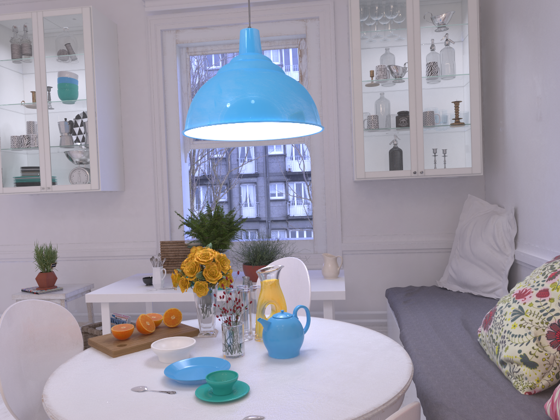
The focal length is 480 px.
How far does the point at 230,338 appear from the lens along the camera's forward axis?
1582 millimetres

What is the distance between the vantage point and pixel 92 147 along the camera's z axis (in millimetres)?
3457

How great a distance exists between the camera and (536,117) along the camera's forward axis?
8.43ft

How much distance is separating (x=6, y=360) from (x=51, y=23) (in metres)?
2.81

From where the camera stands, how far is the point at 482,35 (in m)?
3.47

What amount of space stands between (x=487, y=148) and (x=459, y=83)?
22.6 inches

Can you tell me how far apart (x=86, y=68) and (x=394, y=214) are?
2456 millimetres

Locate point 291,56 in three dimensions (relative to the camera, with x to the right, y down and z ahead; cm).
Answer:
(9, -121, 380)

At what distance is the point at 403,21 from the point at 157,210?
2.26 m

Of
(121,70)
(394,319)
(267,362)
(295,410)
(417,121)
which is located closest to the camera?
(295,410)

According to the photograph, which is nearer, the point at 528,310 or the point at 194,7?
the point at 528,310

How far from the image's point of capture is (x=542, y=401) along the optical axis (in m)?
1.51

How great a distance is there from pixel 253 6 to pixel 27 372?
9.83 ft

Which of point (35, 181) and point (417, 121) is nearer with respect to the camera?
point (417, 121)

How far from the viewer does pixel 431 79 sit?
3156mm

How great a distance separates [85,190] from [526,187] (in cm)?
289

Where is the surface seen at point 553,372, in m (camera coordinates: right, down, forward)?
(0.87, 0.52, 1.55)

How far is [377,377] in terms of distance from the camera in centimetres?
138

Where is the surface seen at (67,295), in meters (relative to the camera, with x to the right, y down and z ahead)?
(-1.47, 0.59, 3.35)

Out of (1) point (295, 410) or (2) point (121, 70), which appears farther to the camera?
(2) point (121, 70)

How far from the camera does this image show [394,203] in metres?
3.60

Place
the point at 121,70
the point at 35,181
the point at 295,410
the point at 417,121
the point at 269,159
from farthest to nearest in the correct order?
the point at 269,159 > the point at 121,70 > the point at 35,181 > the point at 417,121 > the point at 295,410

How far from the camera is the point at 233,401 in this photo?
4.11 ft
